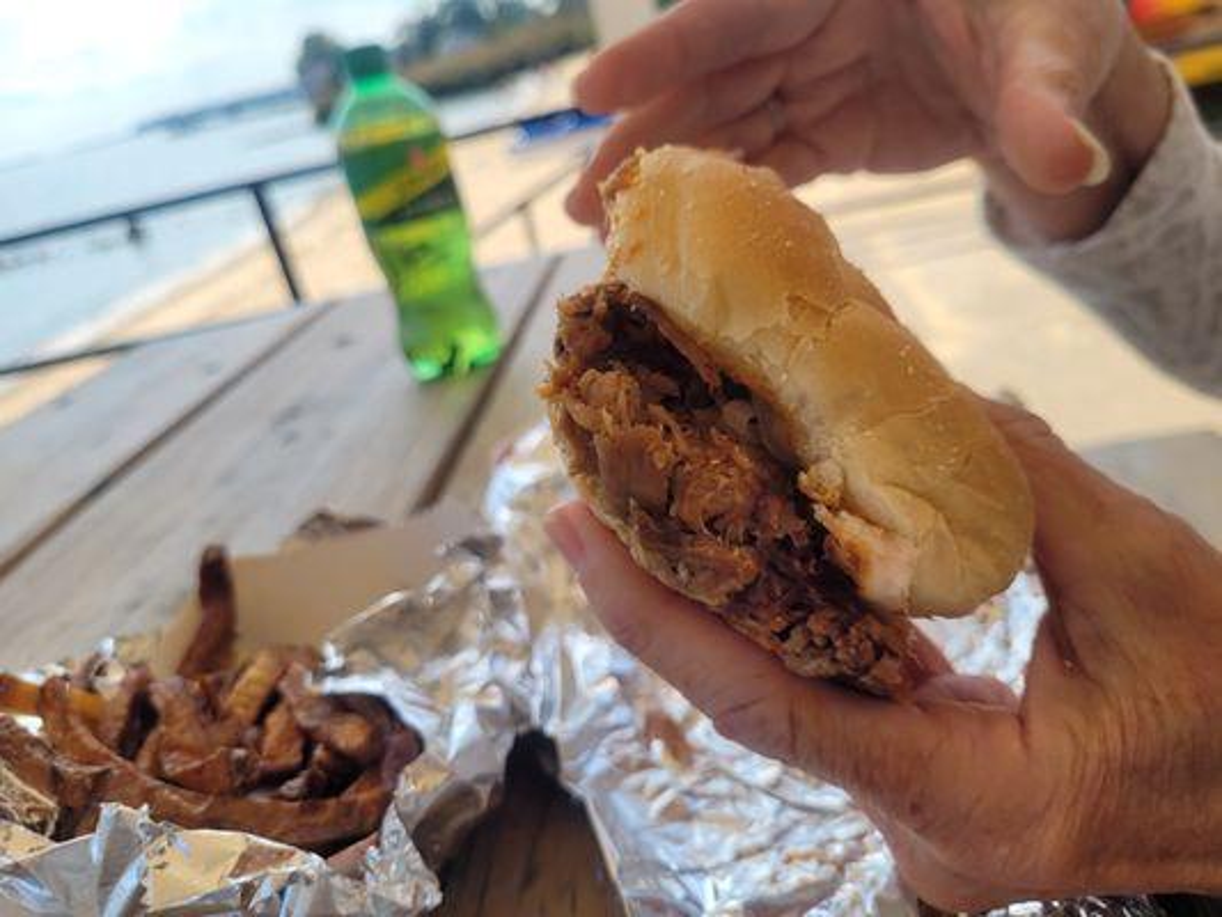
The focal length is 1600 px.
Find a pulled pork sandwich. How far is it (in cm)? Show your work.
Pixel: (776, 427)
Edge pixels: (606, 184), (918, 675)
Span in pixels = √((918 − 606)² + (675 − 184)²) = 582 px
True span ≈ 12.3 cm
Distance from the camera = focal length × true span ÷ span in pixels = 1600 × 12.3 ÷ 582 = 33.8 cm
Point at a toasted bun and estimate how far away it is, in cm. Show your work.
Pixel: (828, 377)
Edge pixels: (645, 157), (1003, 588)
Span in pixels = √((1003 − 645)² + (588 − 157)²) = 560 px
True span ≈ 11.8 cm
Distance from the camera = focal length × true span ÷ span in pixels = 1600 × 11.8 ÷ 560 = 33.7 cm
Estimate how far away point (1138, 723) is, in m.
0.321
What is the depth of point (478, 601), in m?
0.419
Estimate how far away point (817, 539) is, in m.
0.337
